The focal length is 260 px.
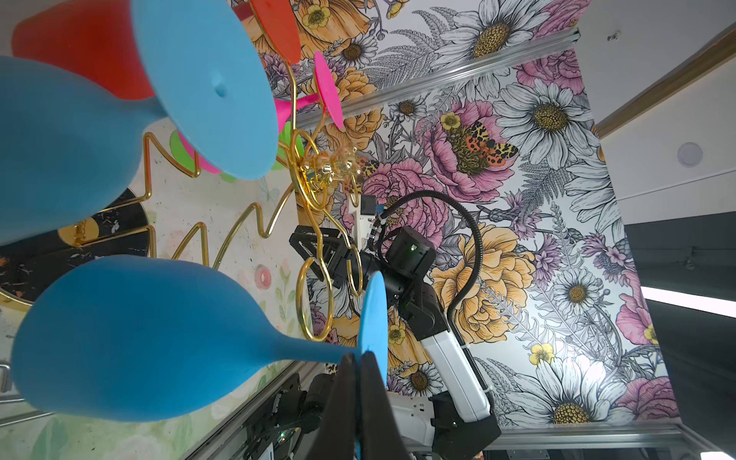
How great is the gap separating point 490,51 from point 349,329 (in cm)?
94.6

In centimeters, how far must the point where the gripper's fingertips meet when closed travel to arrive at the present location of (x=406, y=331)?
80.3

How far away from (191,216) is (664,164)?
8.944 feet

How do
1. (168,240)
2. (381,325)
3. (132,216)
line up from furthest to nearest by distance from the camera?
(168,240) → (132,216) → (381,325)

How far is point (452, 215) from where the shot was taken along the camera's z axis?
829mm

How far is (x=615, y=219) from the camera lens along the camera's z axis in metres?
0.728

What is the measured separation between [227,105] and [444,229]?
799 millimetres

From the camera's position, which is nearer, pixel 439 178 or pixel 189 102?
pixel 189 102

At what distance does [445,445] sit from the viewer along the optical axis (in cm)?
44.7

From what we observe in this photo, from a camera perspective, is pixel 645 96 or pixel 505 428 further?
pixel 645 96

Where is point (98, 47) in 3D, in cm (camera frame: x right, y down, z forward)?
(-16.3, -10.2, 16.2)

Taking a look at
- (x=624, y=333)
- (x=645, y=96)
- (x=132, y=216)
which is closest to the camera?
(x=132, y=216)

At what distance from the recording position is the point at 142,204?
0.375m

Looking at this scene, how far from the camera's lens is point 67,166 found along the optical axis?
8.9 cm

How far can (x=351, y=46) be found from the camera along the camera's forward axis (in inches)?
27.10

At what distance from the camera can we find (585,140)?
2.494 ft

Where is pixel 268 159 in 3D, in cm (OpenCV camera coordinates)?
(-4.6, -2.9, 13.1)

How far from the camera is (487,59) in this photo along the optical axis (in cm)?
81.6

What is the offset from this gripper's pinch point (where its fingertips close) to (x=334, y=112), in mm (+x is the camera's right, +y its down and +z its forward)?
(-27, -164, 194)

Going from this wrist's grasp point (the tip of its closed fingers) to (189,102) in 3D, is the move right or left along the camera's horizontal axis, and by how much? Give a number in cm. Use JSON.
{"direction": "left", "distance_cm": 5.6}

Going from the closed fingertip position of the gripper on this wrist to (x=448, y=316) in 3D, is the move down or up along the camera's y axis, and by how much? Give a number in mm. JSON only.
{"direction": "down", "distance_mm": 98}

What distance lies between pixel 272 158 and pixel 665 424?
1103 mm

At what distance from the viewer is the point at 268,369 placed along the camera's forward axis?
22.74 inches

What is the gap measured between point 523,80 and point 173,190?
980 mm

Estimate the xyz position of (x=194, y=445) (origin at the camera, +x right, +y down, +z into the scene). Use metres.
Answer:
(-0.244, 0.311, 0.384)

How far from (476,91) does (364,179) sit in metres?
0.452

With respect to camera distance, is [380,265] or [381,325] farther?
[380,265]
